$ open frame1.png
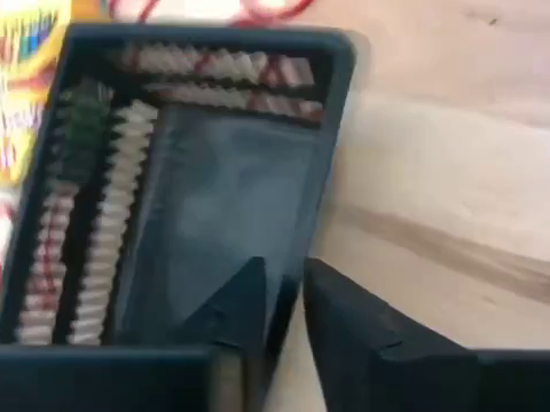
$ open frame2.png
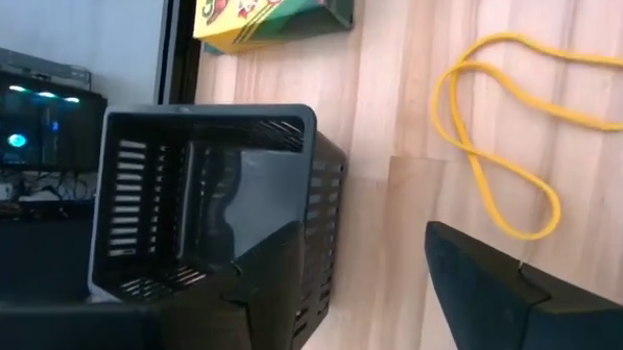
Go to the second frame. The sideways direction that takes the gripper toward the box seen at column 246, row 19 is left.
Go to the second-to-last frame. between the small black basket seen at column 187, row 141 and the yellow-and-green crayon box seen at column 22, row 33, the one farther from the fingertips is the yellow-and-green crayon box.
